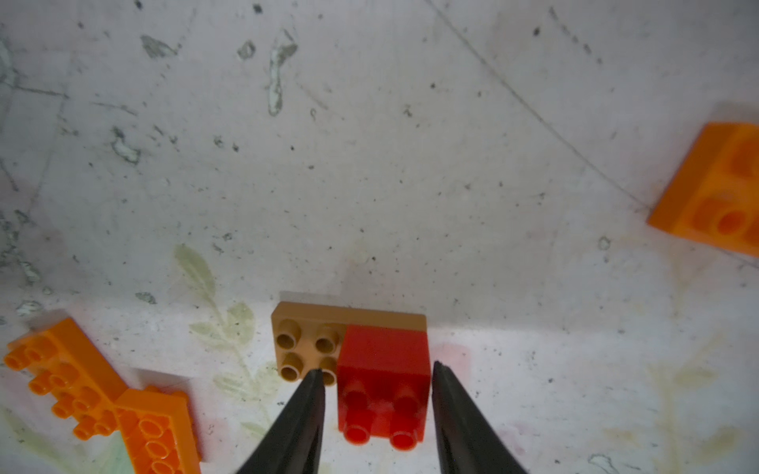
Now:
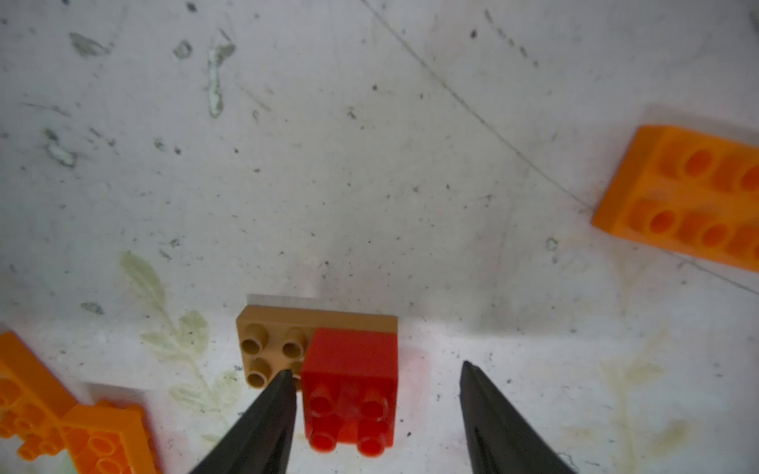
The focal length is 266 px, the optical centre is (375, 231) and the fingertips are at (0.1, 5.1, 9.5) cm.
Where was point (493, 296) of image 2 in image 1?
[540, 294]
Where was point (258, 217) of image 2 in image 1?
[309, 212]
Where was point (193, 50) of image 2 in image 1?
[256, 50]
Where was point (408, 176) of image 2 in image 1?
[461, 174]
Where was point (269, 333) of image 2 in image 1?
[302, 329]
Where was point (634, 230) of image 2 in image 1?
[698, 230]
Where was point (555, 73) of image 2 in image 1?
[618, 70]
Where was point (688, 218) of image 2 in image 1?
[757, 219]
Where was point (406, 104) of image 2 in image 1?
[464, 101]
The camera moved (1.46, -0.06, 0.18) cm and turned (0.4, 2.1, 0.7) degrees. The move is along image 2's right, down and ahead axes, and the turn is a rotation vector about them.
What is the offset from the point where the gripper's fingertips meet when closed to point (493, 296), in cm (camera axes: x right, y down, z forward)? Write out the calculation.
Same point in image 1: (540, 294)
Lens distortion: small
With the camera's turn undone = (540, 294) rotated by (-0.4, -2.1, -0.7) degrees = (528, 293)
Shift in x = 528 - 493 = 35 px
Pixels from centre = 528 - 375 = 153 px
Depth = (focal length × move right - pixels from centre × move ahead) / shift = (266 × 1.46 - 153 × 0.18) / 35 = (388.36 - 27.54) / 35 = 360.82 / 35 = 10.3 cm
Right of the camera ≈ 4.6 cm
Down from the camera ≈ 2.3 cm
From the fingertips = (right, down, depth) - fingertips = (4.6, 2.3, 10.3) - (0.1, 5.1, 9.5) = (4.5, -2.8, 0.8) cm
Between the fingers? no
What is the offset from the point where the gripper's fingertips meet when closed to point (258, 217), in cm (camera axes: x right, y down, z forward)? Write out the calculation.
Same point in image 1: (309, 212)
Lens distortion: small
With the camera's turn undone = (309, 212) rotated by (-0.4, -2.1, -0.7) degrees = (298, 215)
Shift in x = 298 - 258 = 40 px
Pixels from centre = 298 - 375 = -77 px
Depth = (focal length × move right - pixels from centre × move ahead) / shift = (266 × 1.46 - (-77) × 0.18) / 40 = (388.36 - (-13.86)) / 40 = 402.22 / 40 = 10.1 cm
Right of the camera = (x - centre x) × depth / focal length = (258 - 375) × 10.1 / 266 = -4.4 cm
Down from the camera = (y - centre y) × depth / focal length = (217 - 231) × 10.1 / 266 = -0.5 cm
From the fingertips = (right, down, depth) - fingertips = (-4.4, -0.5, 10.1) - (0.1, 5.1, 9.5) = (-4.5, -5.6, 0.6) cm
Between the fingers? no
